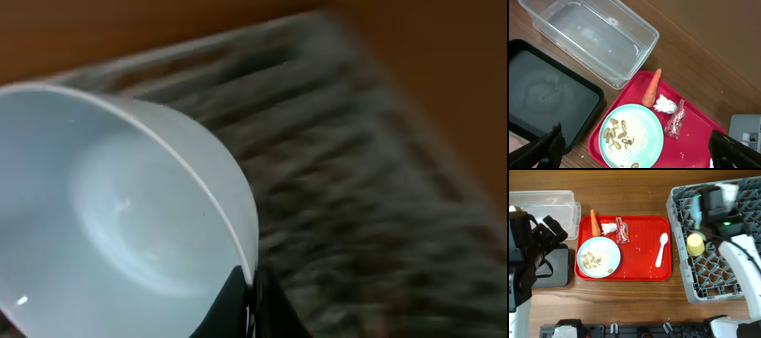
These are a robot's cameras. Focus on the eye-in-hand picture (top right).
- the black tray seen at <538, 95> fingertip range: 15.3 in.
